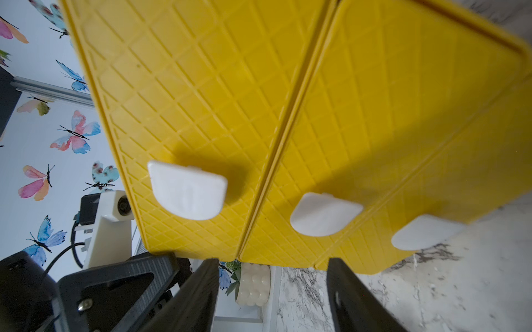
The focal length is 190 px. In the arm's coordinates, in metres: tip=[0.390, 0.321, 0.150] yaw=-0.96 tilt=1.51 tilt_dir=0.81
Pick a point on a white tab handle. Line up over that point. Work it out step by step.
White tab handle: at (188, 190)
Where the gripper would land: (480, 302)
Gap right in the picture ≈ 0.023 m (measured parallel to the ground, though from here the point appears left of the landing spot)
Gap up in the picture ≈ 0.018 m
Picture right, in the arm's axes = (cos(yaw), sin(yaw)) = (cos(-0.96), sin(-0.96)) = (0.574, -0.819)
Picture up, in the arm's axes = (-sin(yaw), cos(yaw)) = (0.819, 0.574)
Move = gap right * picture right + gap up * picture up = 0.023 * (0.574, -0.819) + 0.018 * (0.819, 0.574) = (0.028, -0.009) m
Target = tip + move = (0.390, 0.321) + (0.028, -0.009) = (0.418, 0.312) m
Distance to move = sqrt(0.028^2 + (-0.009)^2) = 0.029 m
Lined up before moving (within 0.02 m)? 0.029 >= 0.02, so no
